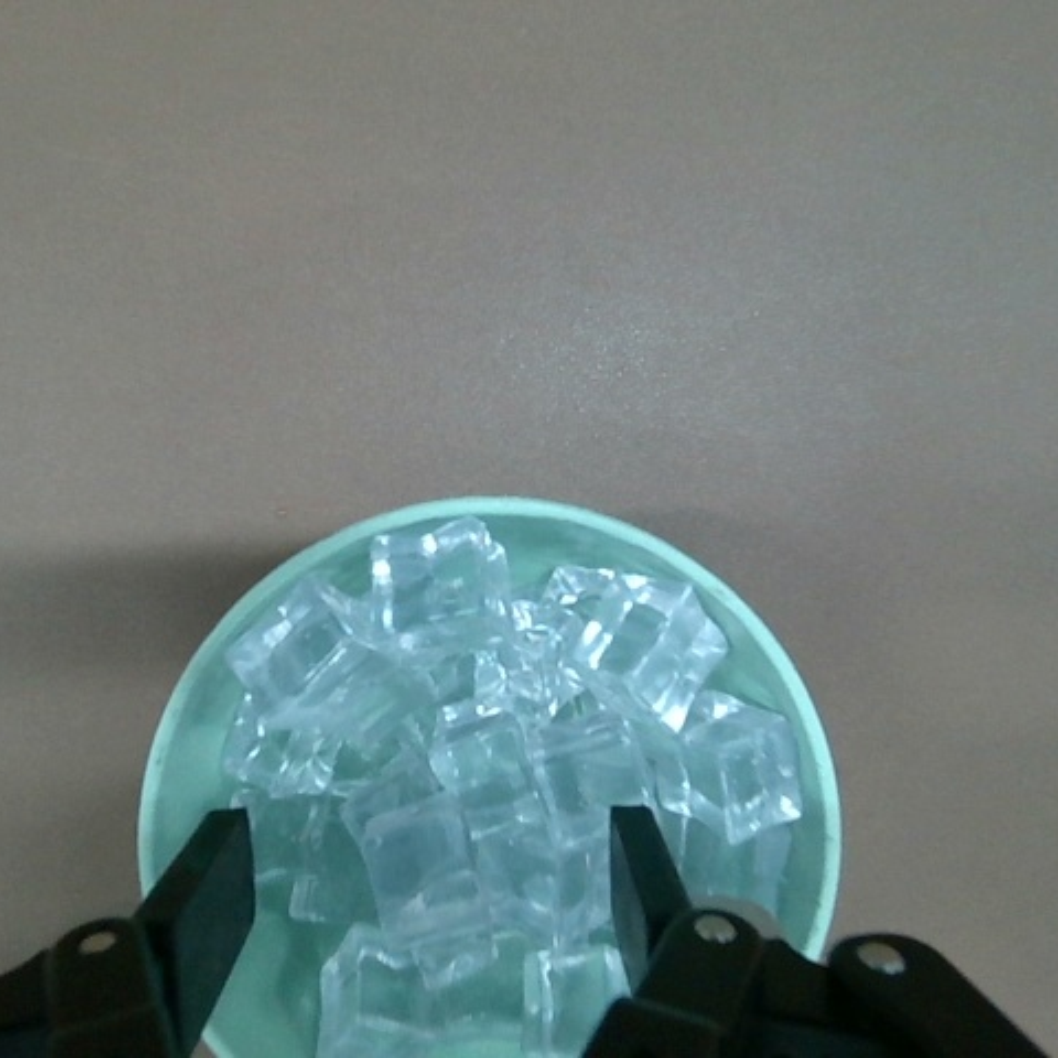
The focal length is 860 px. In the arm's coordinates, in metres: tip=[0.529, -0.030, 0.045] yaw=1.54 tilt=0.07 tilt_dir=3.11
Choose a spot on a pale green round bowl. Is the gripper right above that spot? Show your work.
Pale green round bowl: pixel (267, 1012)
Going straight down, the gripper lands at: (433, 811)
Error right in the picture: about -0.034 m
Error up in the picture: about -0.039 m
Picture right, in the arm's axes = (cos(yaw), sin(yaw)) = (cos(1.54), sin(1.54)) = (0.031, 1.000)
Picture up, in the arm's axes = (-sin(yaw), cos(yaw)) = (-1.000, 0.031)
Move = error right * picture right + error up * picture up = -0.034 * (0.031, 1.000) + (-0.039) * (-1.000, 0.031) = (0.038, -0.035) m
New position = tip + move = (0.529, -0.030) + (0.038, -0.035) = (0.567, -0.065) m
Length of the move = sqrt(0.038^2 + (-0.035)^2) = 0.052 m
Lined up (within 0.02 m)? 0.052 >= 0.02, so no
